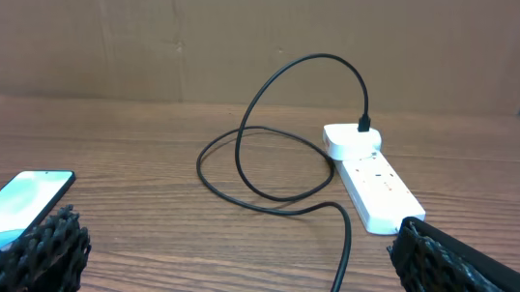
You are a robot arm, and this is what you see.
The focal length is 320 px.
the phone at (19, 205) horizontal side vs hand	left
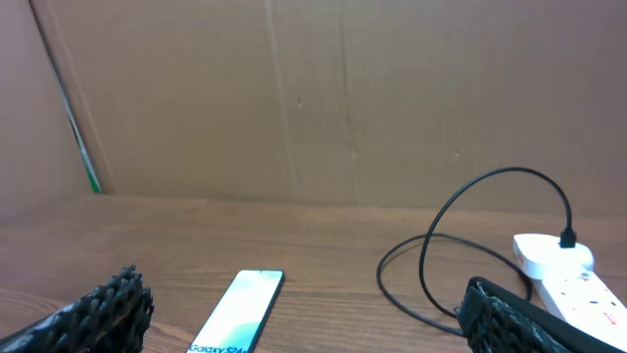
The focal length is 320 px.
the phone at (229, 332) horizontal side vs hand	left
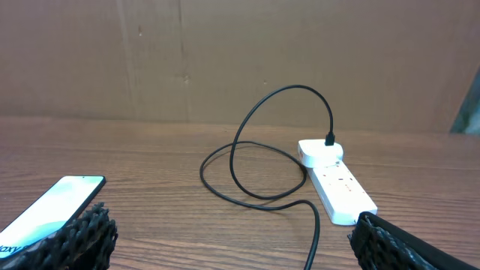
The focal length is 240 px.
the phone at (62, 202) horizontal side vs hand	left
